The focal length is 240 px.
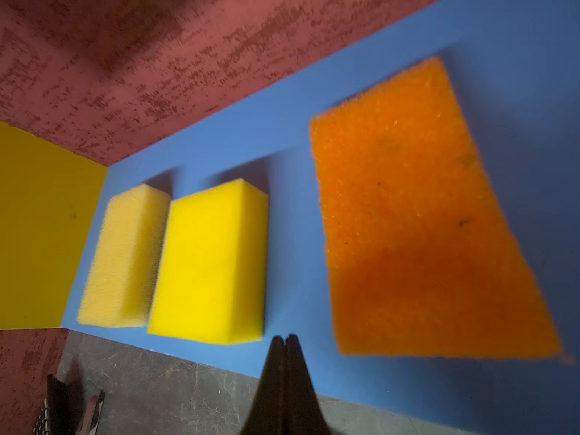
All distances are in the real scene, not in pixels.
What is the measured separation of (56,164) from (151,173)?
138 mm

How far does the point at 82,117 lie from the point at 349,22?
0.478 metres

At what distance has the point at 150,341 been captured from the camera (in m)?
0.191

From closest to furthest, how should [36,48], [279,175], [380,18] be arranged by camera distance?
[279,175]
[380,18]
[36,48]

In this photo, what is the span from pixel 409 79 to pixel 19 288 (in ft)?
1.315

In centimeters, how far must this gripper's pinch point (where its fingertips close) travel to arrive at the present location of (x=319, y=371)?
4.0

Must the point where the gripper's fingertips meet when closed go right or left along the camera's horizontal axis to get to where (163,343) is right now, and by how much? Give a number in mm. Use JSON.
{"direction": "left", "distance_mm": 91}

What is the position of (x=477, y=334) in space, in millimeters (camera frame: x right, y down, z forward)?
(60, 35, 82)

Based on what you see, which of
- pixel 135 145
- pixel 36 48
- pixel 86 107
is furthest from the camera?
pixel 135 145

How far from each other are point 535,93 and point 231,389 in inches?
14.39

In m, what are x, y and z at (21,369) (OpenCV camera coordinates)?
(-0.605, 0.320, 0.533)

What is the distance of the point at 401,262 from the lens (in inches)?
3.90

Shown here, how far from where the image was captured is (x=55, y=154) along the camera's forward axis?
0.956ft

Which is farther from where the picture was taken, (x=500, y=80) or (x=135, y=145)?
(x=135, y=145)

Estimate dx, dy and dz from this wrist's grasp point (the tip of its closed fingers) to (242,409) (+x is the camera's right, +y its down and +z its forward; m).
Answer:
(-0.052, 0.164, 0.196)

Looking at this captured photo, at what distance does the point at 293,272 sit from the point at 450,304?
0.078m

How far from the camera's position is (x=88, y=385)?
46.1cm

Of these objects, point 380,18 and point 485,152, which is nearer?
point 485,152

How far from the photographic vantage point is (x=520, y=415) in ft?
0.282

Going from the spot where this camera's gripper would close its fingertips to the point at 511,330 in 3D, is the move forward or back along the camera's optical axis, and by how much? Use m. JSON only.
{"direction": "back", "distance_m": 0.017}

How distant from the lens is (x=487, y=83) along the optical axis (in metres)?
0.119

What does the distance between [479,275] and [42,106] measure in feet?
2.052

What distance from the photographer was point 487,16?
0.418 ft

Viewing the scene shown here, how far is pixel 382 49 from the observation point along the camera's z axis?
0.510ft

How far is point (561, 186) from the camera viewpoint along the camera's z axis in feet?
0.315

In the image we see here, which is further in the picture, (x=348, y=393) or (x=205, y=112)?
(x=205, y=112)

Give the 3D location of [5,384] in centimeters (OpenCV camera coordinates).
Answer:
(-61.5, 33.8, 51.1)
